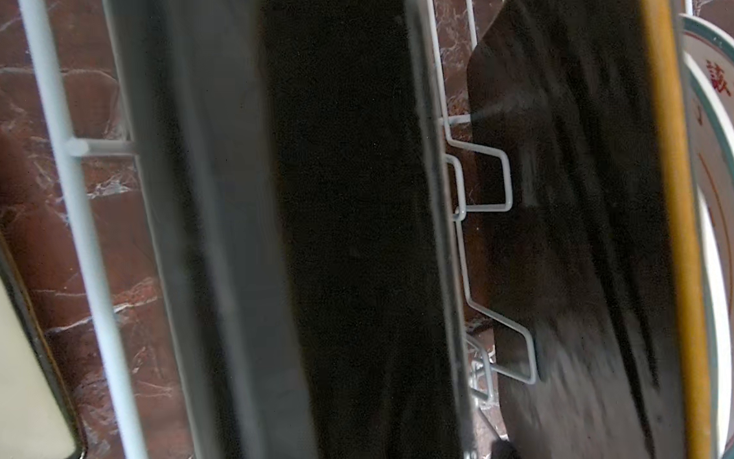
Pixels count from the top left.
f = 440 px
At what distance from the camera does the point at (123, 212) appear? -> 23.1 centimeters
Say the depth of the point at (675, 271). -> 5.4 centimeters
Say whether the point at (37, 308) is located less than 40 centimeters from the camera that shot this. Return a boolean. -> true
